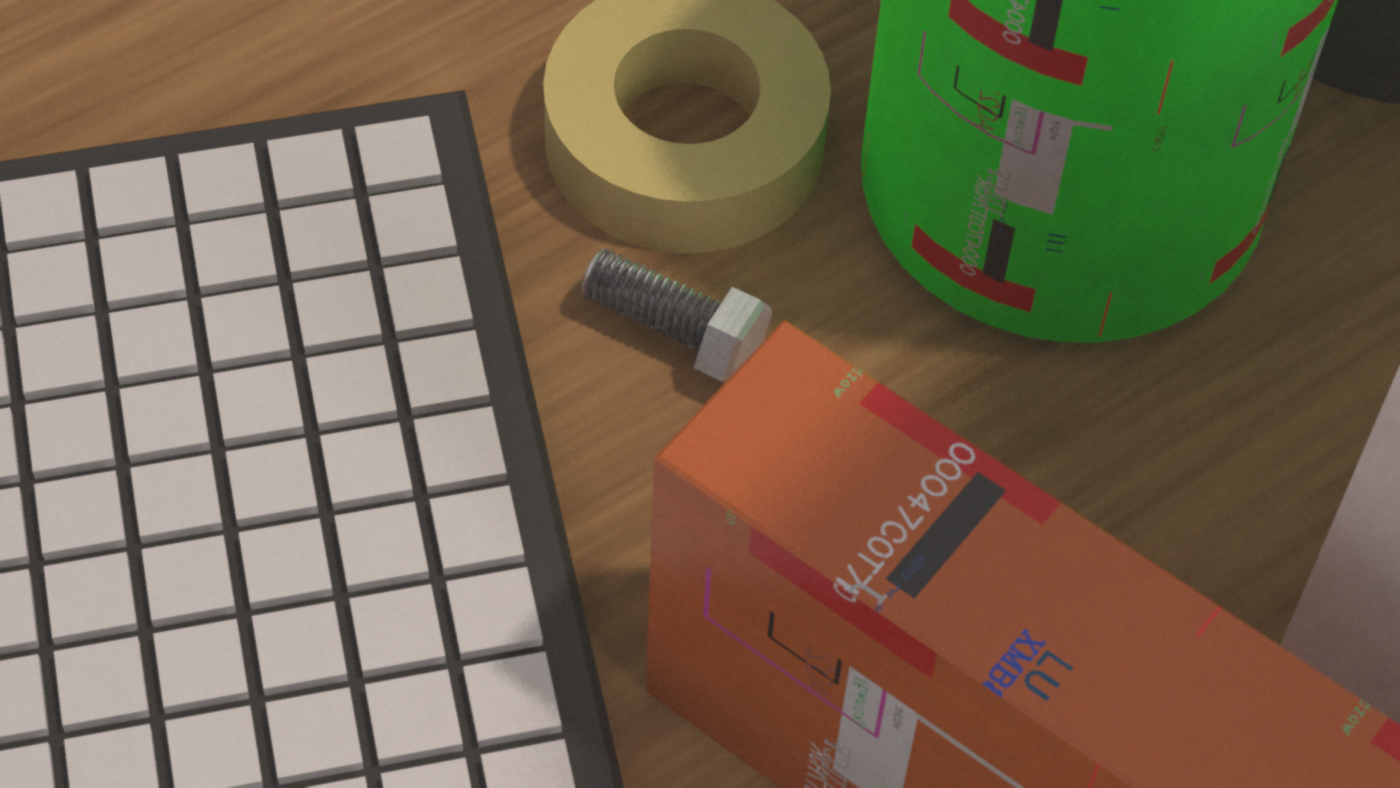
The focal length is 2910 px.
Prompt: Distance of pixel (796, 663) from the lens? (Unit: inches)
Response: about 20.5 inches

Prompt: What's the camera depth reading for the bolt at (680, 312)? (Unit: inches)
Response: about 24.0 inches

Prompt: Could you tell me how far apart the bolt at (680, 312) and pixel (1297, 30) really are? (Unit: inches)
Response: about 5.6 inches

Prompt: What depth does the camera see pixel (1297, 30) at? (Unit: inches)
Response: about 21.5 inches

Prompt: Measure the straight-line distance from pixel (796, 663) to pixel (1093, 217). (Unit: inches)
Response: about 4.7 inches

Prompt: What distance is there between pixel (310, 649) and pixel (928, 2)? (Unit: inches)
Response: about 6.8 inches

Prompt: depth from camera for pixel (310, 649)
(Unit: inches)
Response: about 22.0 inches

